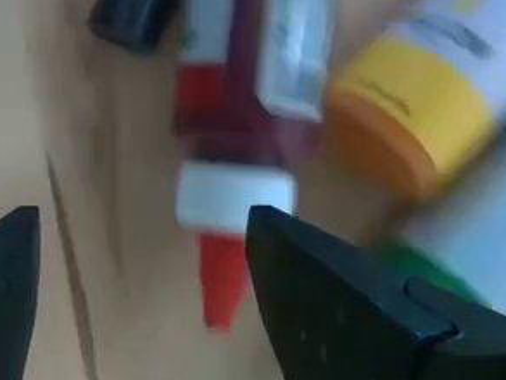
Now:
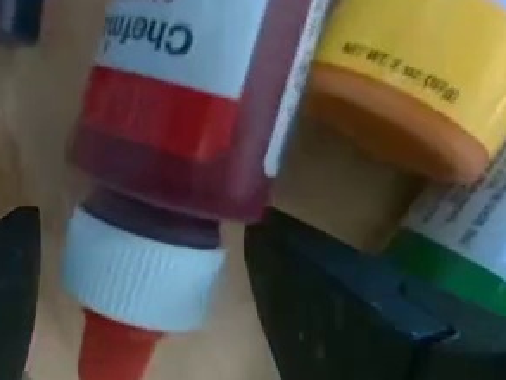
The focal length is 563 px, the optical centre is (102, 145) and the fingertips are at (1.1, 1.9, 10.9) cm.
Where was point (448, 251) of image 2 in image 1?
[416, 247]
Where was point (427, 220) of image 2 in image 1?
[406, 225]
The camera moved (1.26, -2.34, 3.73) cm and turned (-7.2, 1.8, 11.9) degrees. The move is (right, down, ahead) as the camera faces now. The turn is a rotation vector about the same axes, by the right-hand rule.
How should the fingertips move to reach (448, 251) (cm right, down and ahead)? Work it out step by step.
Same point in image 1: (416, 247)
Lens distortion: small
With the camera's turn undone = (416, 247) rotated by (7.2, -1.8, -11.9) degrees = (398, 111)
Disparity in y = 111 - 251 = -140 px
Pixels from centre = 111 - 145 = -34 px
Depth = (focal length * move down - pixels from centre * move ahead) / disparity = (563 * (-2.34) - (-34) * 3.73) / (-140) = (-1317.42 - (-126.82)) / (-140) = -1190.6 / (-140) = 8.5 cm
Right of the camera = (x - centre x) * depth / focal length = (448 - 102) * 8.5 / 563 = 5.2 cm
Down from the camera = (y - centre y) * depth / focal length = (251 - 145) * 8.5 / 563 = 1.6 cm
From the fingertips = (right, down, depth) - fingertips = (5.2, 1.6, 8.5) - (1.1, 1.9, 10.9) = (4.1, -0.3, -2.4) cm
Between the fingers? maybe
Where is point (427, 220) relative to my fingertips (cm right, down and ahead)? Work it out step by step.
Same point in image 1: (406, 225)
Lens distortion: small
With the camera's turn undone = (406, 225) rotated by (7.2, -1.8, -11.9) degrees = (385, 92)
Disparity in y = 92 - 220 = -128 px
Pixels from centre = 92 - 145 = -53 px
Depth = (focal length * move down - pixels from centre * move ahead) / disparity = (563 * (-2.34) - (-53) * 3.73) / (-128) = (-1317.42 - (-197.69)) / (-128) = -1119.73 / (-128) = 8.7 cm
Right of the camera = (x - centre x) * depth / focal length = (427 - 102) * 8.7 / 563 = 5.0 cm
Down from the camera = (y - centre y) * depth / focal length = (220 - 145) * 8.7 / 563 = 1.2 cm
From the fingertips = (right, down, depth) - fingertips = (5.0, 1.2, 8.7) - (1.1, 1.9, 10.9) = (3.9, -0.7, -2.2) cm
Between the fingers? maybe
